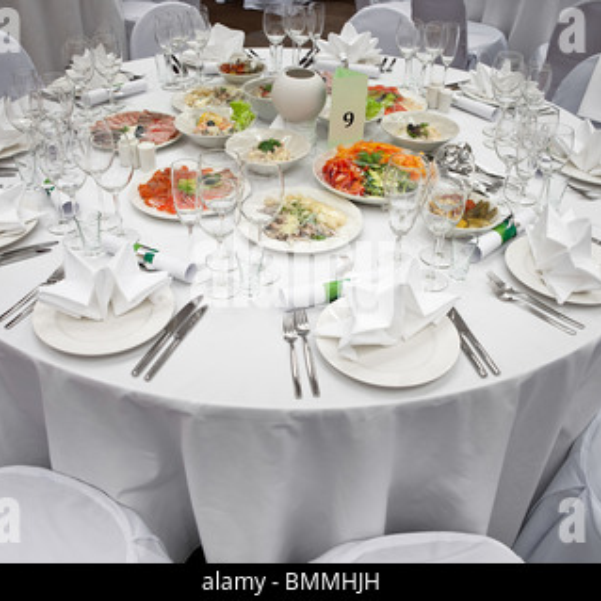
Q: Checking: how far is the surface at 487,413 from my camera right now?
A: 4.0 feet
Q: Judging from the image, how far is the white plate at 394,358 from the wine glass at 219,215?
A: 1.3 feet
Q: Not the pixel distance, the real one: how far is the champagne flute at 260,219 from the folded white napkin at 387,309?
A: 1.0 feet
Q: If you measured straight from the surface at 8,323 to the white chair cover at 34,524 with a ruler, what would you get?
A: 1.0 feet
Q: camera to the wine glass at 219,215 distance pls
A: 4.5 feet
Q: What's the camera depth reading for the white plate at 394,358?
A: 4.0 feet
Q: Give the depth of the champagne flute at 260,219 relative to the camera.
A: 4.6 feet
